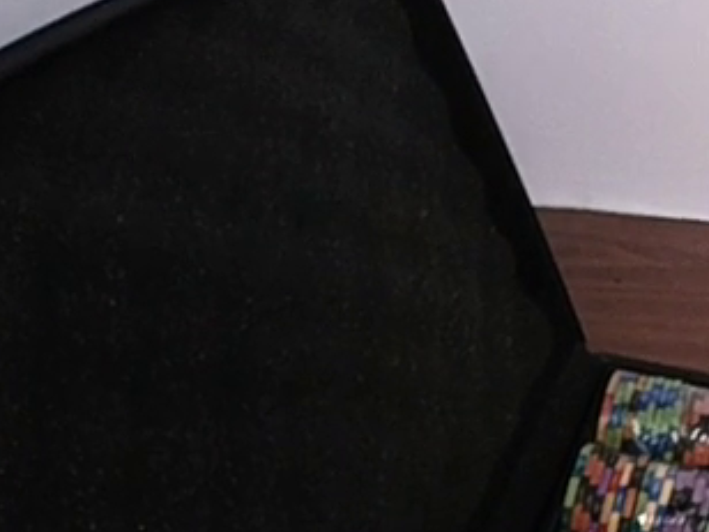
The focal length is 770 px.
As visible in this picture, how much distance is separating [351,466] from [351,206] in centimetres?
7.6

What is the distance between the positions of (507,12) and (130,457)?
1.232ft

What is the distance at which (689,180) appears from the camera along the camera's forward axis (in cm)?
45.8

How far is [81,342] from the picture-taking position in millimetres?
155

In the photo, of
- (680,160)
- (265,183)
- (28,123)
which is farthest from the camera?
(680,160)

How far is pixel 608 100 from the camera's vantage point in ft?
1.487

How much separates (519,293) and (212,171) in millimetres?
153

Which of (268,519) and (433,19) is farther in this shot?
(433,19)

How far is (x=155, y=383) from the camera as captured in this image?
169mm

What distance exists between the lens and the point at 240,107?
198mm

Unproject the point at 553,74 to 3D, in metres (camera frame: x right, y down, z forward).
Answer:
(0.121, -0.119, 0.459)

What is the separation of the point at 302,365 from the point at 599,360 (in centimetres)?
16.0

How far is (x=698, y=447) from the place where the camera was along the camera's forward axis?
0.854ft

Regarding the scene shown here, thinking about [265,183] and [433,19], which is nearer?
[265,183]

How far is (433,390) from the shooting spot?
9.84 inches

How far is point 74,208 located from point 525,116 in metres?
0.376

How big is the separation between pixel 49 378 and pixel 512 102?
39.1 cm

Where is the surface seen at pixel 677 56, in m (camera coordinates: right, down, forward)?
(0.188, -0.127, 0.419)

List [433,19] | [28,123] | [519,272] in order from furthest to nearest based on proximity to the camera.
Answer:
1. [519,272]
2. [433,19]
3. [28,123]

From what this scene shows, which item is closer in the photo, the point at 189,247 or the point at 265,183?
the point at 189,247

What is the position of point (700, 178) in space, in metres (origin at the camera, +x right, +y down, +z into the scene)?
(0.217, -0.058, 0.454)

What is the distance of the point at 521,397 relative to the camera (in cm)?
28.9

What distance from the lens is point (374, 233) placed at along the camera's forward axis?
237mm
